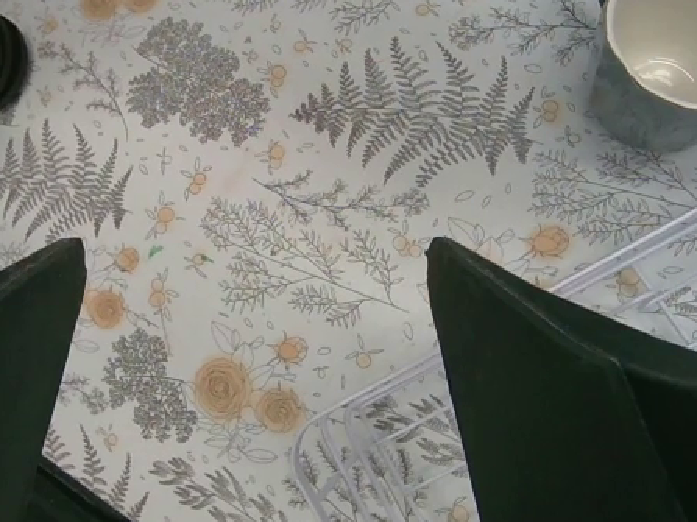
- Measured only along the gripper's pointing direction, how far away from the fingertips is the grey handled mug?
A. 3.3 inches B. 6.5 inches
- B. 6.5 inches
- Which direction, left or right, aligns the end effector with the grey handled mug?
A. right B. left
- A. right
